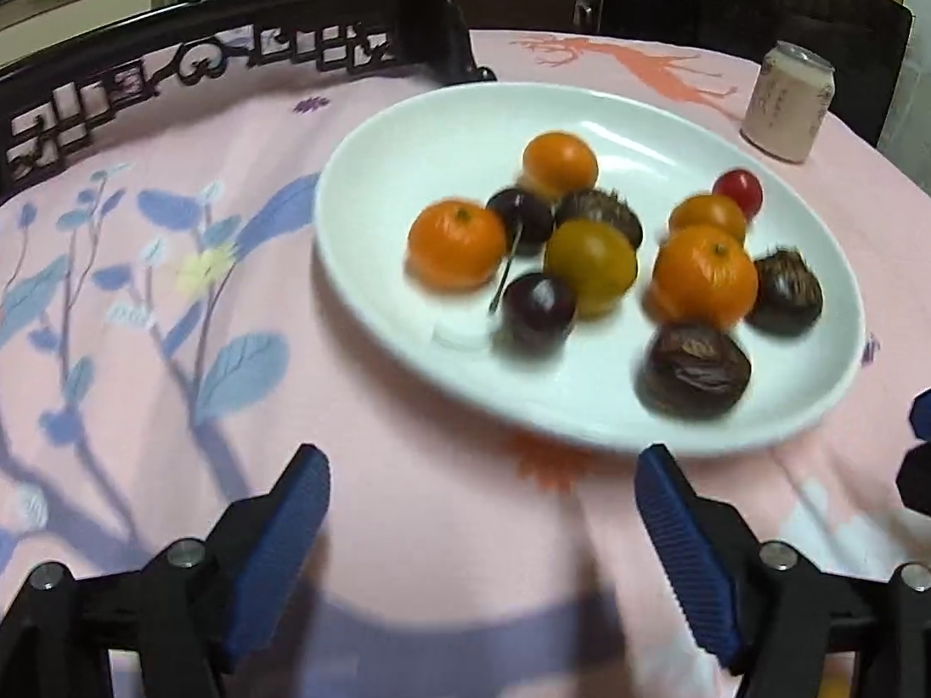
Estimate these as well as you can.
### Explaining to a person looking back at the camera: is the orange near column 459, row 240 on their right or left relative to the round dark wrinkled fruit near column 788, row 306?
right

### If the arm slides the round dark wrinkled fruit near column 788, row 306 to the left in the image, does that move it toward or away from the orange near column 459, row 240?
toward

